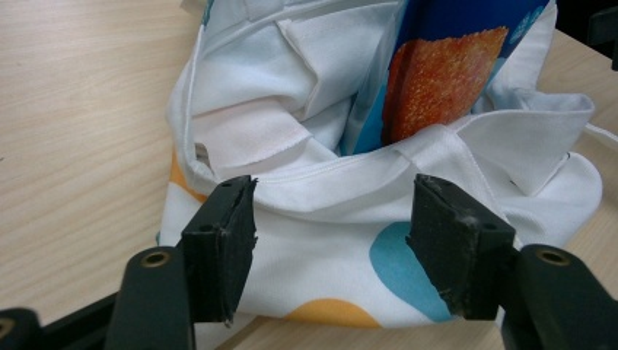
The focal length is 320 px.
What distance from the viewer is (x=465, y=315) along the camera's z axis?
75 millimetres

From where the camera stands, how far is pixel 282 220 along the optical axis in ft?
0.516

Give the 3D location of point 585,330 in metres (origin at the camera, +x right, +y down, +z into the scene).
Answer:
(0.043, 0.024, 0.049)

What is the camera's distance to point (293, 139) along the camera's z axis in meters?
0.179

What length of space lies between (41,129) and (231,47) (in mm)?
136

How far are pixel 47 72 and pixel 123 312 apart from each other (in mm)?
262

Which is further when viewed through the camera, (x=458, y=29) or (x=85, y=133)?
(x=85, y=133)

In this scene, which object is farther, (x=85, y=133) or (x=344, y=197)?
(x=85, y=133)

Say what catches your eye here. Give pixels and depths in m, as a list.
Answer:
- pouch (443, 72): 0.156 m

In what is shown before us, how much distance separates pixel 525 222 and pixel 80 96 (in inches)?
11.28

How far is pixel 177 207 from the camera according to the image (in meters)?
0.166

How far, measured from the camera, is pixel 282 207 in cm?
14.9

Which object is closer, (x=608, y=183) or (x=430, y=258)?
(x=430, y=258)

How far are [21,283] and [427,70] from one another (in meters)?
0.220

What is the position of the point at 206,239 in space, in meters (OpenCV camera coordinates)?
(-0.023, 0.014, 0.069)

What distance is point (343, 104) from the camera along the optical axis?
0.213m

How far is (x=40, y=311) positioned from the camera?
5.69 inches

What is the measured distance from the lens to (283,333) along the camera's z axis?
156 mm
